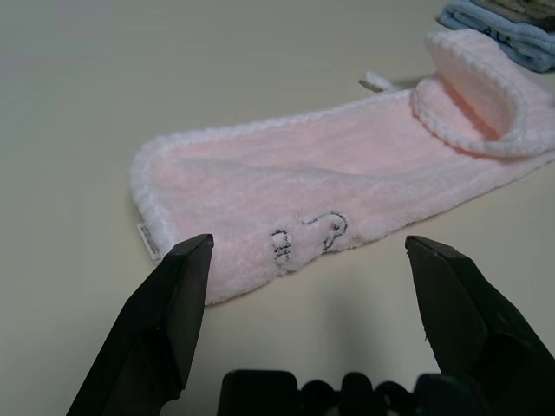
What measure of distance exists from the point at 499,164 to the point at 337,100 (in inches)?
5.19

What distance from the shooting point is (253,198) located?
0.582 ft

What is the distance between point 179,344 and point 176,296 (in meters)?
0.012

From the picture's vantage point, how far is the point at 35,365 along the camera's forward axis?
0.128 metres

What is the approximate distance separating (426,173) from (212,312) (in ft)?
0.540

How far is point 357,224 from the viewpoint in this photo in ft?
0.629

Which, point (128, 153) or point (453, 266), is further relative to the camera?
point (128, 153)

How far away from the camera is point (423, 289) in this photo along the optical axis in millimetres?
108

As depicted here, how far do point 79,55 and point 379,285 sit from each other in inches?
11.07

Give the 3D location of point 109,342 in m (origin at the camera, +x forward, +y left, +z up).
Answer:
(0.070, 0.035, -0.027)

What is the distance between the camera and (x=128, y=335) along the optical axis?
0.236 ft

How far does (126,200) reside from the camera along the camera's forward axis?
185 millimetres

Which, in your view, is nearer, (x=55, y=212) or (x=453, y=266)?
(x=453, y=266)

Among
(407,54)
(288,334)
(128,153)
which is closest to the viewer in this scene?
(288,334)

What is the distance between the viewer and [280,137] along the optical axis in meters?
0.219

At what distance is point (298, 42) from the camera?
1.155 ft

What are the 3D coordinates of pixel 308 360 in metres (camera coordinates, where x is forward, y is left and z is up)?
(0.147, -0.013, -0.063)

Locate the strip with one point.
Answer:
(347, 173)
